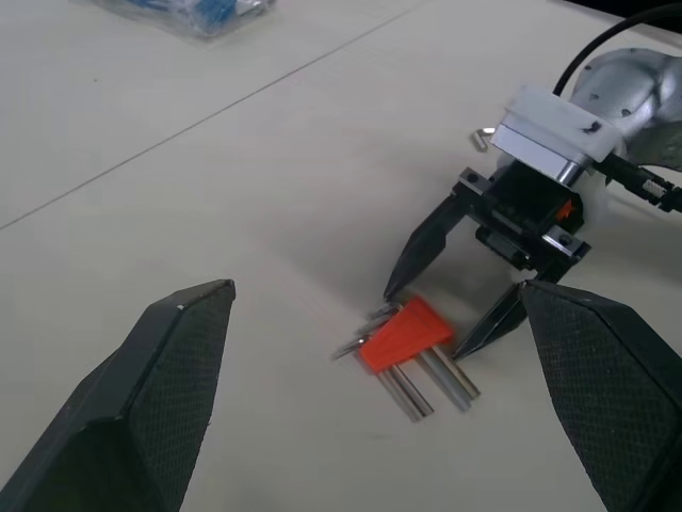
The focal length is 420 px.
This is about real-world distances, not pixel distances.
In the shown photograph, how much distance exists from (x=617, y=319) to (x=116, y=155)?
0.323m

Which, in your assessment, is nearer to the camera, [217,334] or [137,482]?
[137,482]

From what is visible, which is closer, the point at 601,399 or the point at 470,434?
the point at 601,399

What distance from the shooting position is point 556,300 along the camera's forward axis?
0.289ft

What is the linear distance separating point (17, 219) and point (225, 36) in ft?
0.948

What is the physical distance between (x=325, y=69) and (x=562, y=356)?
39.3 centimetres

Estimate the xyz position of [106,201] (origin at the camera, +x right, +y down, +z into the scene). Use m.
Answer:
(-0.153, -0.036, 0.272)

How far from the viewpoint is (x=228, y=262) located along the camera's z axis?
24.6 cm

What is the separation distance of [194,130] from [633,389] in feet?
1.090

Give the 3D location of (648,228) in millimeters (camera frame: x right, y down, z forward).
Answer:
(222, -21, 305)

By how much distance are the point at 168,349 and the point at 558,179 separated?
0.559 feet

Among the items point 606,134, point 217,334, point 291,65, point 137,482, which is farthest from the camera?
point 291,65

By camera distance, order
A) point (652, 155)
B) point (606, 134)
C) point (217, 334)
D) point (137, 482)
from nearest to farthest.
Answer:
point (137, 482)
point (217, 334)
point (606, 134)
point (652, 155)

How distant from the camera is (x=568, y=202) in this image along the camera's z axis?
0.205 metres

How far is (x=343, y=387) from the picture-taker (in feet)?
0.670

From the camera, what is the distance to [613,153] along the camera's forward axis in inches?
7.09

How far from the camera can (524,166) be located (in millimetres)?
216

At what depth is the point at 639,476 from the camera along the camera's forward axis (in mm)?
63

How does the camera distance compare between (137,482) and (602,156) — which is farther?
(602,156)

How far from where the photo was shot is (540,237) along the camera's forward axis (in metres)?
0.203

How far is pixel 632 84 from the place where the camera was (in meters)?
0.220

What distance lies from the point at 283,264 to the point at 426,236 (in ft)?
0.274

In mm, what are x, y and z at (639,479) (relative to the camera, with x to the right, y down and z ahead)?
(45, 34, 63)
